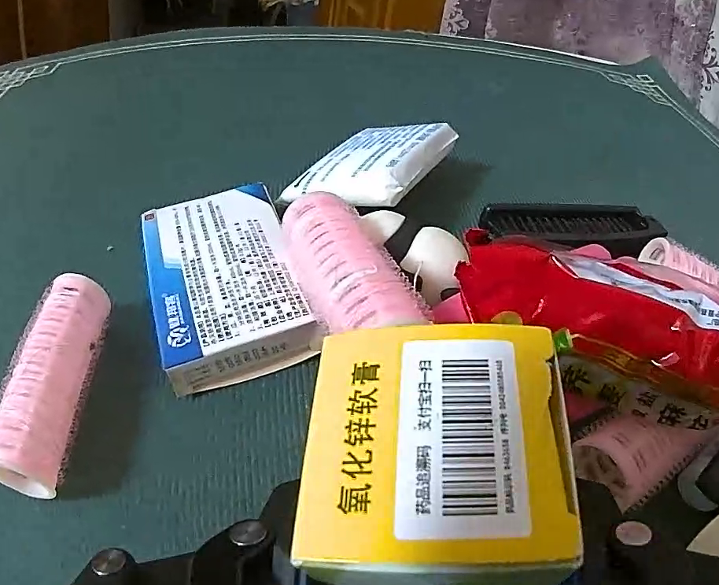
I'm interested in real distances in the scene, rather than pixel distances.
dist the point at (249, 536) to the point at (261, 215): 13.2 centimeters
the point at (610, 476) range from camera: 11.3 centimeters
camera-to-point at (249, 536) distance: 7.8 centimeters
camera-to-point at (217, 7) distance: 263.7 centimeters
